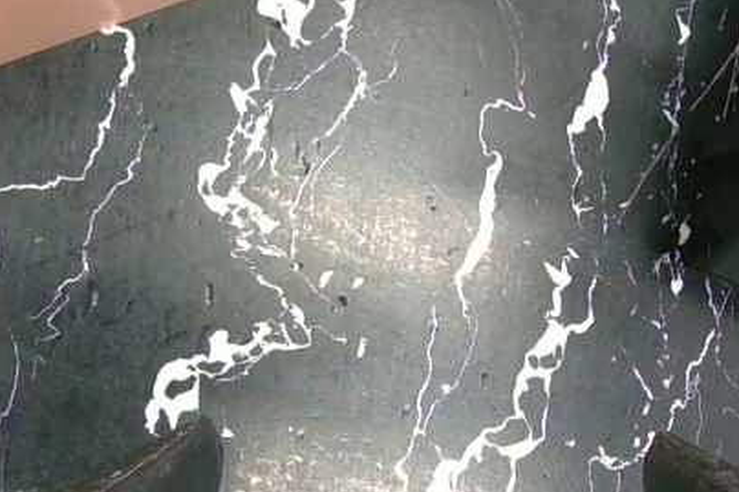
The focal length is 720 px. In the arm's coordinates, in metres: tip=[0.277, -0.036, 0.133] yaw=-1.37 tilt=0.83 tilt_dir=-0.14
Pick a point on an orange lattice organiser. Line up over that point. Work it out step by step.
Orange lattice organiser: at (11, 0)
Spot straight below the gripper: (319, 371)
Offset right in the picture ≈ -0.087 m
Offset up in the picture ≈ 0.105 m
Picture right, in the arm's axes = (cos(yaw), sin(yaw)) = (cos(-1.37), sin(-1.37)) = (0.199, -0.980)
Picture up, in the arm's axes = (-sin(yaw), cos(yaw)) = (0.980, 0.199)
Move = offset right · picture right + offset up · picture up = -0.087 · (0.199, -0.980) + 0.105 · (0.980, 0.199) = (0.086, 0.106) m
Goal = tip + move = (0.277, -0.036) + (0.086, 0.106) = (0.363, 0.070) m
Distance to move = √(0.086² + 0.106²) = 0.136 m
Lined up before the move (within 0.02 m)? 0.136 ≥ 0.02, so no
